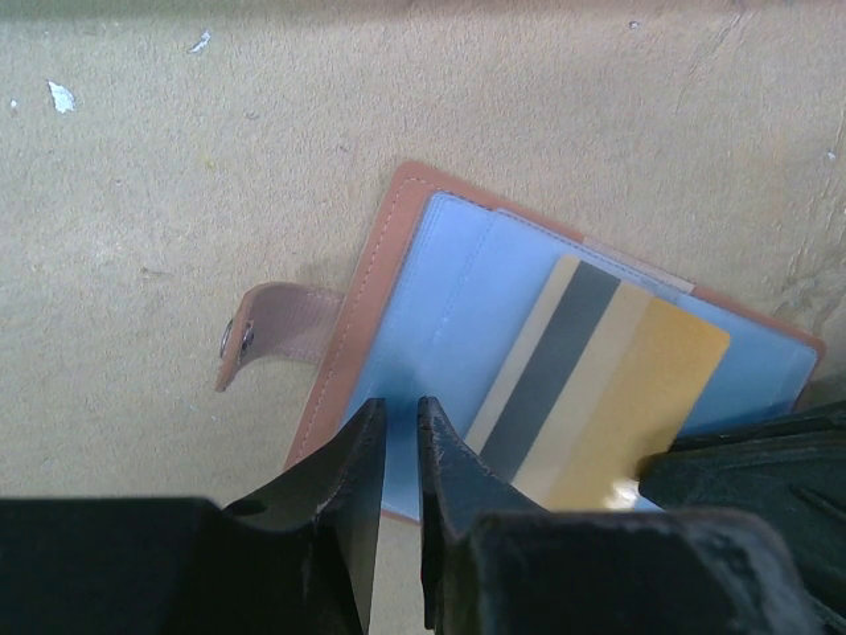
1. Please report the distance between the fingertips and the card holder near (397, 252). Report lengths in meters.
around 0.045m
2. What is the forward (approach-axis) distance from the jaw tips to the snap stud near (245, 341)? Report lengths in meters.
around 0.013m
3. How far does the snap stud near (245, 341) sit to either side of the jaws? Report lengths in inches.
left 1.7in
